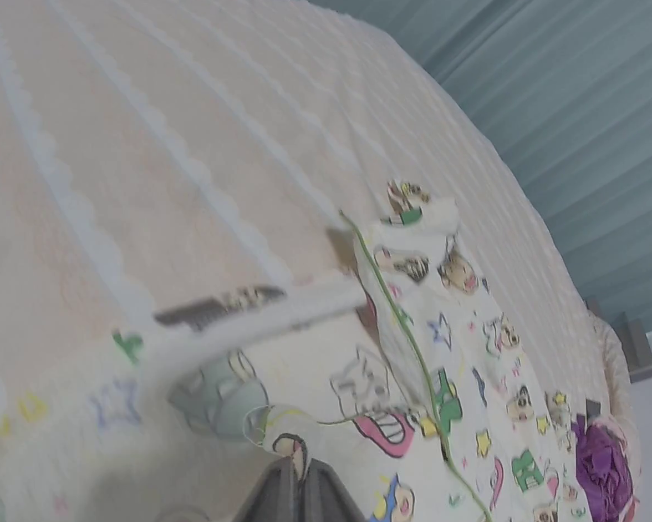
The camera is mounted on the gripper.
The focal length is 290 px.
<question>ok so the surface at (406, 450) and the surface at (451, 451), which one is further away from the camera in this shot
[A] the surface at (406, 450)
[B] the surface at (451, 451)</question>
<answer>B</answer>
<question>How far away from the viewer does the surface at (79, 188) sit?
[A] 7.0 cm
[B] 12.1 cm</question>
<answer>B</answer>
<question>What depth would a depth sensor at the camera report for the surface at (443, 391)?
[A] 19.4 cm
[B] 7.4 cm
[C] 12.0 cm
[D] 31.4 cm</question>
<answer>A</answer>
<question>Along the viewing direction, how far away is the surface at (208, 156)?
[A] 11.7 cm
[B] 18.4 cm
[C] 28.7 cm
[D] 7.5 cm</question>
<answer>B</answer>
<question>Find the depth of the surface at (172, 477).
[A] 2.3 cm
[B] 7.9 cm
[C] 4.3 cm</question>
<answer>B</answer>
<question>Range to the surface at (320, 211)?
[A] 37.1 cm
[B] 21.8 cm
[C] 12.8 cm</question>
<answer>B</answer>
